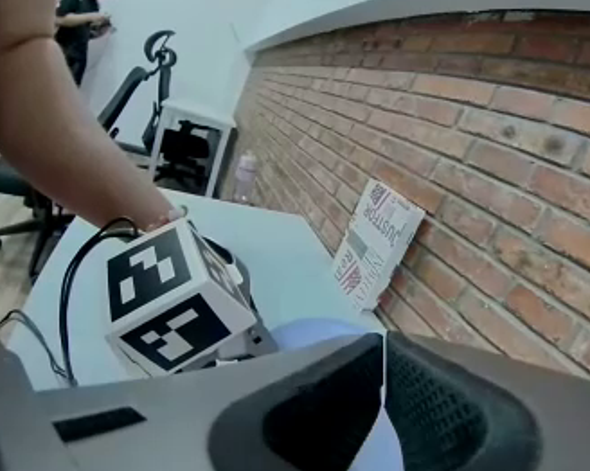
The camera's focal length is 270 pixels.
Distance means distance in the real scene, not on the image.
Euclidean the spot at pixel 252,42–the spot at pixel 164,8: 4.2 ft
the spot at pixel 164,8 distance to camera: 8.0 ft
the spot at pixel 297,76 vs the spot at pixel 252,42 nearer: the spot at pixel 297,76
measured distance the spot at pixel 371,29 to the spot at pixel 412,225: 2.7 ft
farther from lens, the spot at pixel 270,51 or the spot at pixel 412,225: the spot at pixel 270,51
